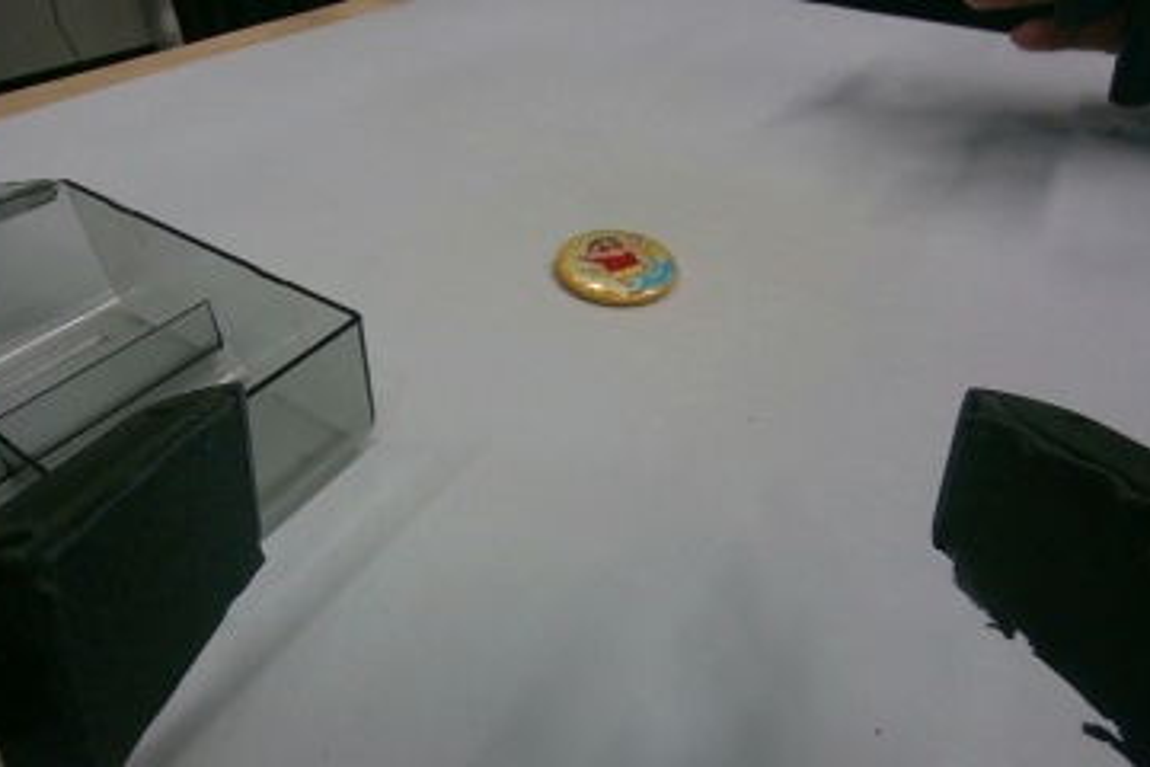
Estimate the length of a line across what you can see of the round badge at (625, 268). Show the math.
True span: about 4.3 cm
Edge pixels: (557, 268), (675, 268)
Span in pixels = 675 - 557 = 118 px
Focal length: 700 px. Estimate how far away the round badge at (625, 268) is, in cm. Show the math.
Distance = focal length * true span / span in pixels = 700 * 4.3 / 118 = 25.5 cm
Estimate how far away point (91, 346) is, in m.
0.217
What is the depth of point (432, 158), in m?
0.327
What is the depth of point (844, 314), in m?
0.242
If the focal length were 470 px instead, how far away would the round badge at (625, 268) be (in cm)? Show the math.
Distance = focal length * true span / span in pixels = 470 * 4.3 / 118 = 17.1 cm
